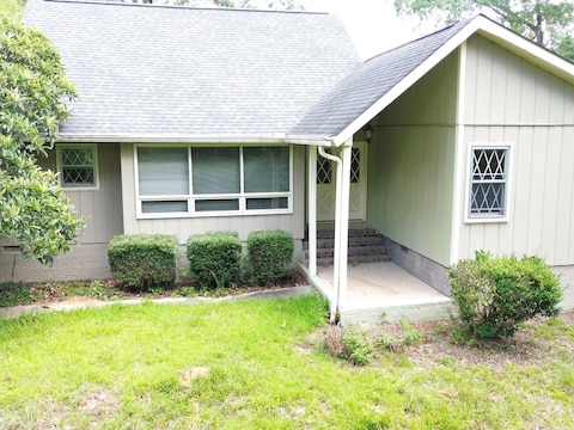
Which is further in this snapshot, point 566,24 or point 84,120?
point 566,24

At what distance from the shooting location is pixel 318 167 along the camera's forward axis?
10869mm

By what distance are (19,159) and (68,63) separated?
13.9ft

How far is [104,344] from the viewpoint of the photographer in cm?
651

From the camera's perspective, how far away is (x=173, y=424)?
16.5 feet

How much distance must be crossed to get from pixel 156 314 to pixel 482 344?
4.63 meters

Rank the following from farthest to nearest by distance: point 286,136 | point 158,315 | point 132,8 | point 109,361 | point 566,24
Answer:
point 566,24 > point 132,8 > point 286,136 > point 158,315 > point 109,361

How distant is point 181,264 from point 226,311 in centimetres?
220

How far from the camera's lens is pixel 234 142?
9.44m

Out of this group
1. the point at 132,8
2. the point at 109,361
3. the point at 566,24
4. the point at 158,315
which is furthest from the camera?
the point at 566,24

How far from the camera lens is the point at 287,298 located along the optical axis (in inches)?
330

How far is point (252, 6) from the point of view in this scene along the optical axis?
2475 centimetres

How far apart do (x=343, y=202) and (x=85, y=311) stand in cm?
418

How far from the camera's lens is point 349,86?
389 inches

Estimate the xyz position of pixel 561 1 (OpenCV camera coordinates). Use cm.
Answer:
(957, -744, 1782)

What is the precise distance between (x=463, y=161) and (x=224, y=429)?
5101 millimetres

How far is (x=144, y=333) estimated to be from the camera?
685 cm

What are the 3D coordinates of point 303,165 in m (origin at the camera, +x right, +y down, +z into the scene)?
(0.31, -0.97, 9.95)

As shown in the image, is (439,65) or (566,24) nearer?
(439,65)

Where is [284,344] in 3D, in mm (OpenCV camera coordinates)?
(-39, 1702, 6695)

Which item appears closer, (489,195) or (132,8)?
(489,195)

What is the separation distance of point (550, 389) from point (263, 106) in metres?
7.13

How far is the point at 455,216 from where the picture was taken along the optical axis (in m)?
7.67
